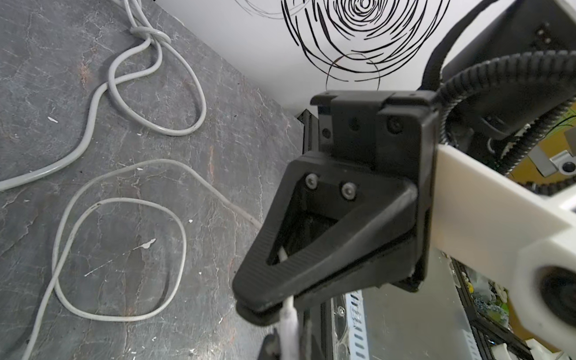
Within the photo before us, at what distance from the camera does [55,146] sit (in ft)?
0.93

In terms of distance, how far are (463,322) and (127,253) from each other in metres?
0.70

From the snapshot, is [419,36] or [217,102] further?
[419,36]

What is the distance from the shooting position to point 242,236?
1.227 feet

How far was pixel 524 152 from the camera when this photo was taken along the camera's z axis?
0.17 meters

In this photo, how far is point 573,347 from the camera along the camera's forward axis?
9.4 cm

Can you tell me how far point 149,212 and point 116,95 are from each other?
14.3 centimetres

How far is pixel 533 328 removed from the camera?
10.3 centimetres

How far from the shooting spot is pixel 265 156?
498 millimetres

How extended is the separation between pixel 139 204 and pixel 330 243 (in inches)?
10.14

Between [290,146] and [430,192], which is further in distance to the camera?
[290,146]

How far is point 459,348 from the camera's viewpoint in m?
0.58

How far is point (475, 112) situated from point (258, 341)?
0.921ft

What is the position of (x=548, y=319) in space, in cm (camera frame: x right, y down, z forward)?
(8.7, 4.4, 9.9)

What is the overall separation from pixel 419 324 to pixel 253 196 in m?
0.38

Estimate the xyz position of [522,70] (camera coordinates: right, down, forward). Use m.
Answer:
(0.088, -0.039, 0.112)

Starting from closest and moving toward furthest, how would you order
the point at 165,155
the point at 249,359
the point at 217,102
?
1. the point at 249,359
2. the point at 165,155
3. the point at 217,102

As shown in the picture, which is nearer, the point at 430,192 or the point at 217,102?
the point at 430,192

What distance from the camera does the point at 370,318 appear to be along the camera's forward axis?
450 mm

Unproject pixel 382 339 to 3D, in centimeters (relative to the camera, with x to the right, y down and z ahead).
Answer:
(14.1, 22.3, 44.1)

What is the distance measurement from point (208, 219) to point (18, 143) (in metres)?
0.19

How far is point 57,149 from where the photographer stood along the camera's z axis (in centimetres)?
28.3

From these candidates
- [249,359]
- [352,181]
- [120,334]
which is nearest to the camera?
[352,181]
